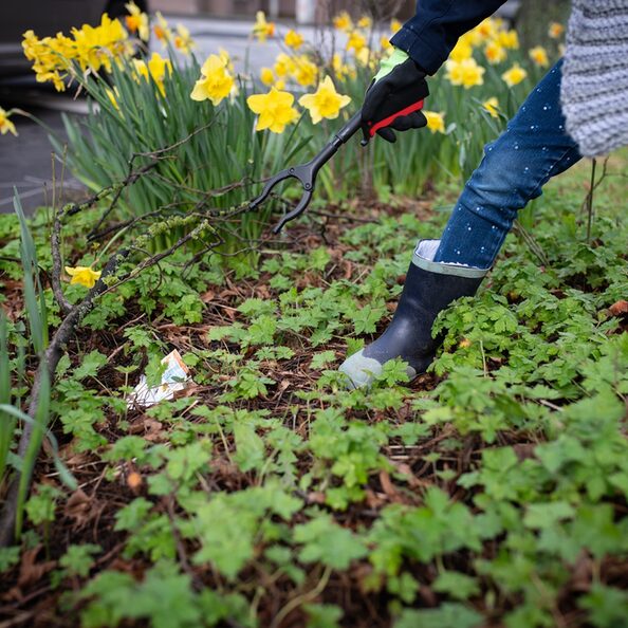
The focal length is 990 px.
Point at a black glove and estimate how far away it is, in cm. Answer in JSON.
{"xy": [394, 98], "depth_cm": 159.0}
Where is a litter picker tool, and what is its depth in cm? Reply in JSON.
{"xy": [322, 159], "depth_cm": 162.5}
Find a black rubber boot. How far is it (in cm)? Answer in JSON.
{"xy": [414, 316], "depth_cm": 163.4}
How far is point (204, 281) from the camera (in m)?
1.969
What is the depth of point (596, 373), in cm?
142.3
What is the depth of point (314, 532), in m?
1.223
